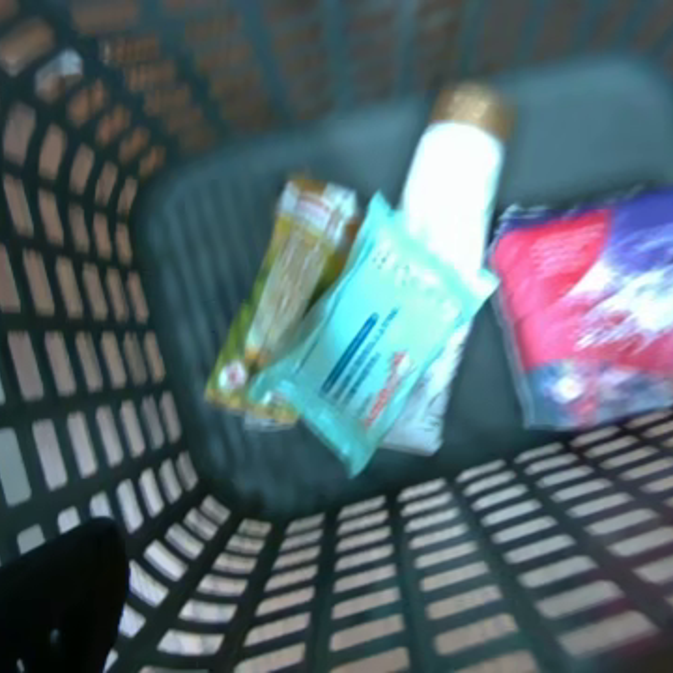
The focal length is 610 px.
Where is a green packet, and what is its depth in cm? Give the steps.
Location: (369, 339)
Opposite edges: (305, 420), (428, 251)
Size in pixels = √((428 − 305)² + (420 − 251)²) = 209 px
Real size ≈ 11.3 cm
Depth = focal length × real size ÷ size in pixels = 610 × 11.3 ÷ 209 = 33.0 cm
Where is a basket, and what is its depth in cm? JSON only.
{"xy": [70, 139], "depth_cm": 27.7}
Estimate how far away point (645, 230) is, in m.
0.33
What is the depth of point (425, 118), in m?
0.38
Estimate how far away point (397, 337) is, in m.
0.33
